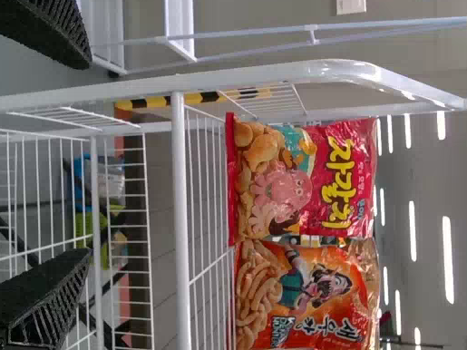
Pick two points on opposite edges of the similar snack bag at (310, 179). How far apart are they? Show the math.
True size: about 20.4 cm
Edges: (228, 179), (374, 179)
Size in the image = 374 - 228 = 146 px
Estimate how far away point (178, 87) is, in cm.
31.4
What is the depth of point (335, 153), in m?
0.464
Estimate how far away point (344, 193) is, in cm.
47.0
